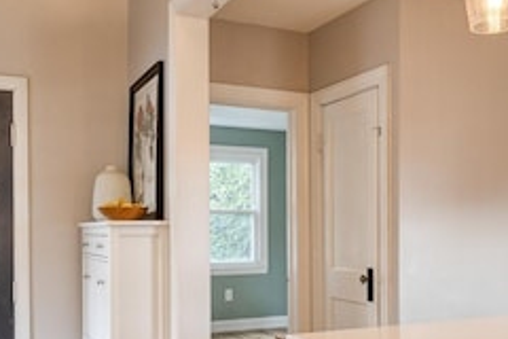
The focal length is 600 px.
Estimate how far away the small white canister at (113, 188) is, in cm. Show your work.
Edges: (105, 166), (105, 217)
Actual size ≈ 26.5 cm
Size in the image = 217 - 166 = 51 px
Depth = focal length * actual size / size in the image = 600 * 26.5 / 51 = 311.8 cm
